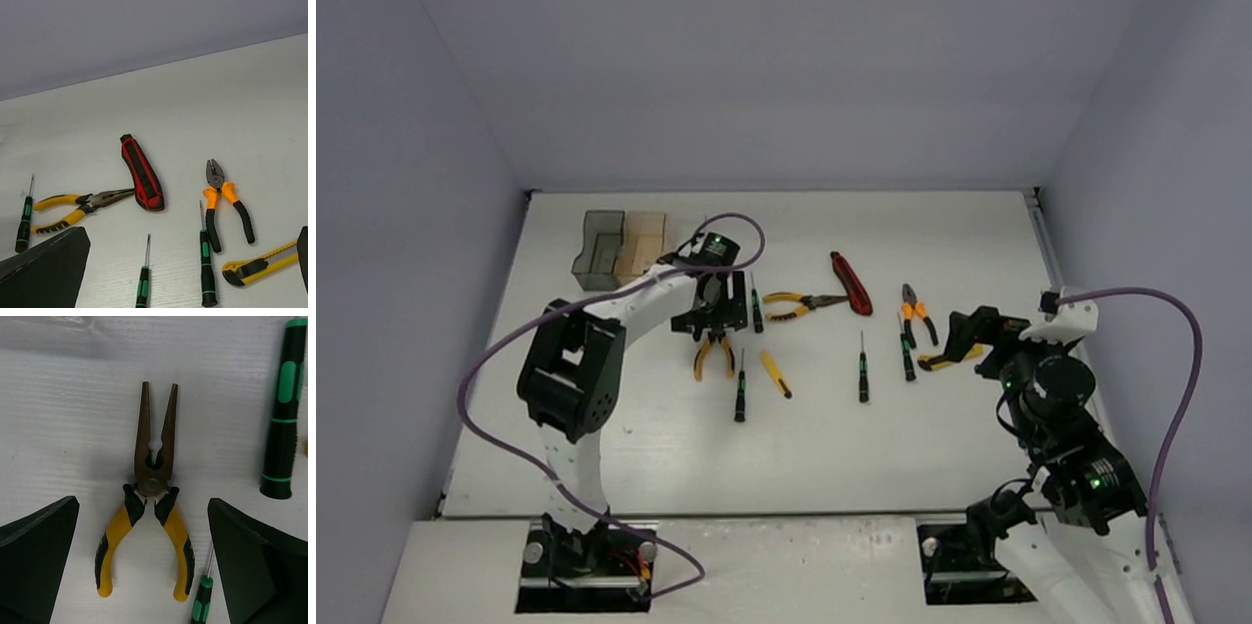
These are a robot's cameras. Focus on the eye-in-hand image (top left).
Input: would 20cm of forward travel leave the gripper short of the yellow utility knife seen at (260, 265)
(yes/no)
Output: No.
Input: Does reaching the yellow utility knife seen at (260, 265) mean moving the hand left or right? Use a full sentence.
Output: The side of the gripper that the yellow utility knife seen at (260, 265) is on is the right.
